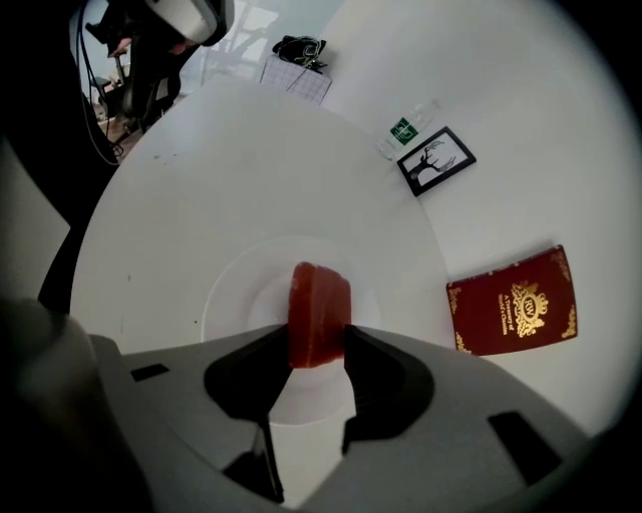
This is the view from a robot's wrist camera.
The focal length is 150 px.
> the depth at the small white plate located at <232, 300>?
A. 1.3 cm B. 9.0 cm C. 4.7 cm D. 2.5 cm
B
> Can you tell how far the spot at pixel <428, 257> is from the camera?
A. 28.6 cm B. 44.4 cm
A
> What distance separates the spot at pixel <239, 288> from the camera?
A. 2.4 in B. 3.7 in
B
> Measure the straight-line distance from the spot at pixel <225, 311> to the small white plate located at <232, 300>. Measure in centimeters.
0.9 cm
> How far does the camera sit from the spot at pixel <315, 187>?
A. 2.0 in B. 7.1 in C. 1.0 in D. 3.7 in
B
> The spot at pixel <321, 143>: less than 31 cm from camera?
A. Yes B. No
A
